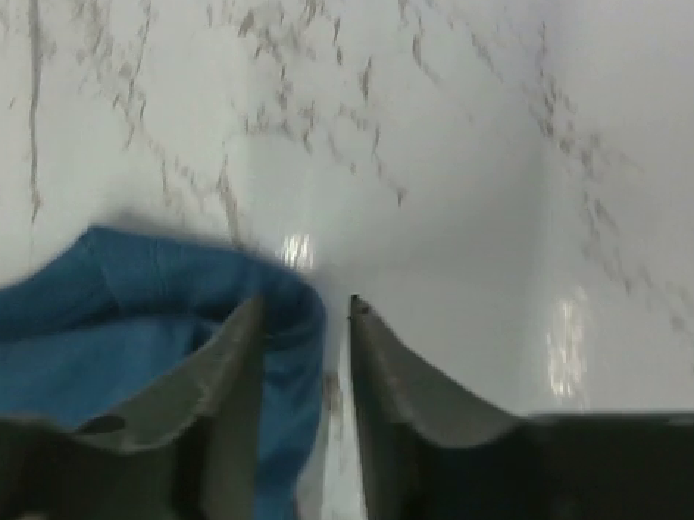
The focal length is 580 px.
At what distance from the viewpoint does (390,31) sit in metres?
0.156

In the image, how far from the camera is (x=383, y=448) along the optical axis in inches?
3.17

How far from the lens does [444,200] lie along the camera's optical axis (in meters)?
0.158

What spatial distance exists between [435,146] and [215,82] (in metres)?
0.069

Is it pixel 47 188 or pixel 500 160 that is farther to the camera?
pixel 47 188

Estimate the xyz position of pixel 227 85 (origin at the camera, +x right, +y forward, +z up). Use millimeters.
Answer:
(-36, 170, 53)

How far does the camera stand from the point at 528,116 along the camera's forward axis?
0.150m

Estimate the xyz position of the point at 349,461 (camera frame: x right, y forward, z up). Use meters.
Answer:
(0.000, 0.176, -0.061)

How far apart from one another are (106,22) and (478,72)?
11.8cm

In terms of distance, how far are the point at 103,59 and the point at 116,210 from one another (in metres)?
0.049

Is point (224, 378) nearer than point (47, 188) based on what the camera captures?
Yes

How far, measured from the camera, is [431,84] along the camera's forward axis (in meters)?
0.155

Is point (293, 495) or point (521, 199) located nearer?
point (521, 199)

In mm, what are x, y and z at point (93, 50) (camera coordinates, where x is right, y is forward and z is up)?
(-83, 180, 69)

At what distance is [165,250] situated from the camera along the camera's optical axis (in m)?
0.172

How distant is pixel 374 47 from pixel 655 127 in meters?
0.074

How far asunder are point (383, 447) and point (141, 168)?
135 mm

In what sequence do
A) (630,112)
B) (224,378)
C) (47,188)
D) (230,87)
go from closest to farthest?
(224,378), (630,112), (230,87), (47,188)

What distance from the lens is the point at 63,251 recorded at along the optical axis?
18.5cm

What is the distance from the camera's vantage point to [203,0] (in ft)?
0.552

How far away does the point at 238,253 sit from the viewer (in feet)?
0.566

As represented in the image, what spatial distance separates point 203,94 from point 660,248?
133mm

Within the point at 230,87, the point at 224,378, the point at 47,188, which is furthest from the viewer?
the point at 47,188
